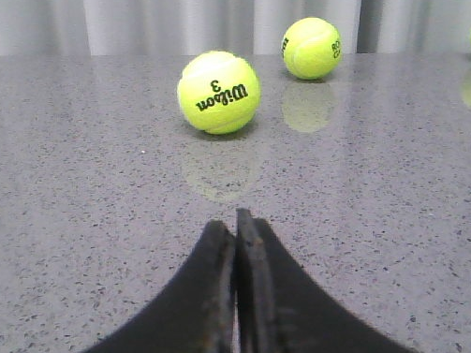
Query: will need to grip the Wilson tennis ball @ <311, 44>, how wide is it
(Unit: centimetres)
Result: 6.5cm
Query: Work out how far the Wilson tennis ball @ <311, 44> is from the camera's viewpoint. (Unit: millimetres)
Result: 497mm
